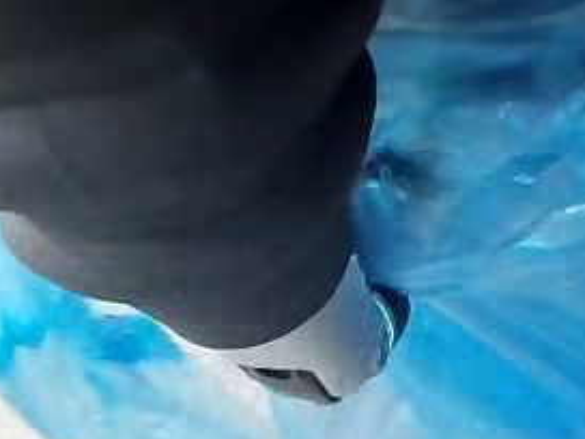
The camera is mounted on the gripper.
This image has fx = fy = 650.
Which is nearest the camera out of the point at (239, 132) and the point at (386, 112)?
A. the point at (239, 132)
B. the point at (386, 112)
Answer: A
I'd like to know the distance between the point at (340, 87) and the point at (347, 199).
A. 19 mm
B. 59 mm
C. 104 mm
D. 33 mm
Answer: A
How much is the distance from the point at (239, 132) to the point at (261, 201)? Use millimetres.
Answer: 11 mm
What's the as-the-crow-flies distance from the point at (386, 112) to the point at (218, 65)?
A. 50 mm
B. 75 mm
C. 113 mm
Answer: B
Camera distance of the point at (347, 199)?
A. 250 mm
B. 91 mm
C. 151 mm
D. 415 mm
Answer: B
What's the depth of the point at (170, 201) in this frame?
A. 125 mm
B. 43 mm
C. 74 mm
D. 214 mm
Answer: C
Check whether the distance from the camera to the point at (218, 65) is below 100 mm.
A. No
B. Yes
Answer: B
